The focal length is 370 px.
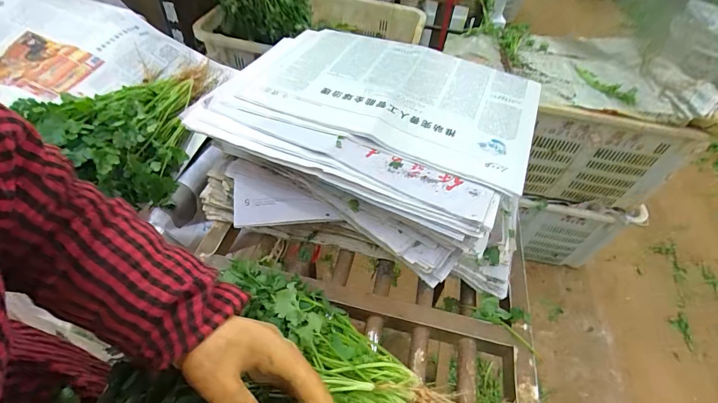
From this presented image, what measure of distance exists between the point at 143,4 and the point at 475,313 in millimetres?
1328

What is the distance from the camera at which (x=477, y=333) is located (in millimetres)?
453

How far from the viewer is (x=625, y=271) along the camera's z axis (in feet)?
5.271

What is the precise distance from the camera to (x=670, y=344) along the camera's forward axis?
1.380m

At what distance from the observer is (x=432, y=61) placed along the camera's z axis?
59.3 centimetres

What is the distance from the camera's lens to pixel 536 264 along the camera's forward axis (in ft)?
4.970

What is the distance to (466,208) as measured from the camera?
412 millimetres

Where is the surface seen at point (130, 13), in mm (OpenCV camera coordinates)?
(-442, -363, 706)

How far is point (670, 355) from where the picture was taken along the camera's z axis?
1.351 m

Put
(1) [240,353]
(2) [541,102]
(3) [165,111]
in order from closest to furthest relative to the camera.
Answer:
1. (1) [240,353]
2. (3) [165,111]
3. (2) [541,102]

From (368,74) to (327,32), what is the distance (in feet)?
0.534

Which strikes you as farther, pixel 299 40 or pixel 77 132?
pixel 299 40

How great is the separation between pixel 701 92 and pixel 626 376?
3.191ft

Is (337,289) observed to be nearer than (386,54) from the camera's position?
Yes

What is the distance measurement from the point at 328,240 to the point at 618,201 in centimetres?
116.4

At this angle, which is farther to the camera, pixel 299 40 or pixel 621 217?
pixel 621 217

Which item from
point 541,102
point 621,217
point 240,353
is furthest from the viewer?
point 621,217

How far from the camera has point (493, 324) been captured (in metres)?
0.463

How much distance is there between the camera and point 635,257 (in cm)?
165.6

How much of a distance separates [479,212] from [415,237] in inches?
3.27

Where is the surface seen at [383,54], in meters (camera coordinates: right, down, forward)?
(0.039, -0.236, 0.588)

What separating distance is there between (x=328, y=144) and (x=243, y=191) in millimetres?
145

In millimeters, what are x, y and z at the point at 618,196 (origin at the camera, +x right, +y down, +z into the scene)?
(859, -18, 1212)
